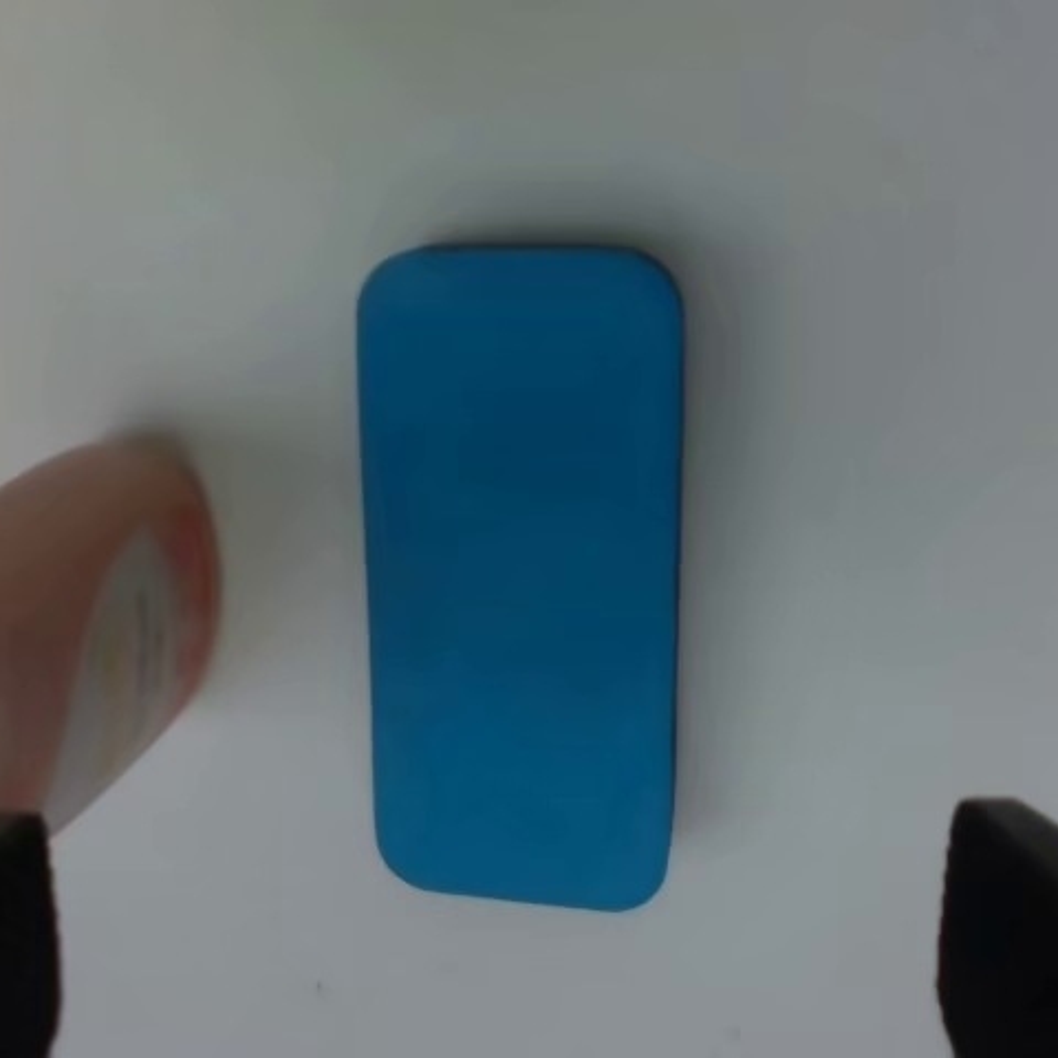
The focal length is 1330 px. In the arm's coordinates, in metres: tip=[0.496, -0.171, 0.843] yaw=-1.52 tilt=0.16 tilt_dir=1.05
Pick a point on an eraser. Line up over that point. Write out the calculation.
Eraser: at (521, 567)
Where the gripper would land: (566, 552)
Gap right in the image ~ -0.007 m
Gap up in the image ~ -0.004 m
Image right, in the arm's axes = (cos(yaw), sin(yaw)) = (cos(-1.52), sin(-1.52)) = (0.051, -0.999)
Image up, in the arm's axes = (-sin(yaw), cos(yaw)) = (0.999, 0.051)
Move = gap right * image right + gap up * image up = -0.007 * (0.051, -0.999) + (-0.004) * (0.999, 0.051) = (-0.004, 0.007) m
New position = tip + move = (0.496, -0.171) + (-0.004, 0.007) = (0.492, -0.164) m
Distance to move = sqrt((-0.004)**2 + 0.007**2) = 0.008 m
Lined up before moving (within 0.02 m)? 0.008 < 0.02, so yes
